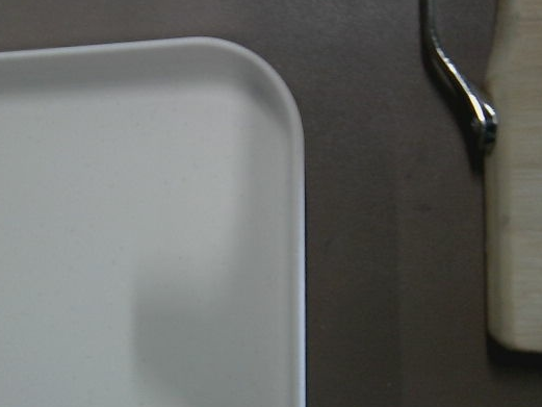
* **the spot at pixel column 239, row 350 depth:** 16.1 centimeters
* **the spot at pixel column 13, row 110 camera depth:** 17.6 centimeters
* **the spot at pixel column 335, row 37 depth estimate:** 15.5 centimeters
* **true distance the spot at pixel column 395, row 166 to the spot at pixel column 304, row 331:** 6.0 centimeters
